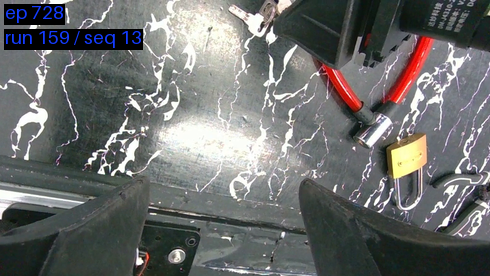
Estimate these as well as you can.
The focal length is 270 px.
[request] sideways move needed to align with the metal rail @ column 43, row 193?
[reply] left: 18.1 cm
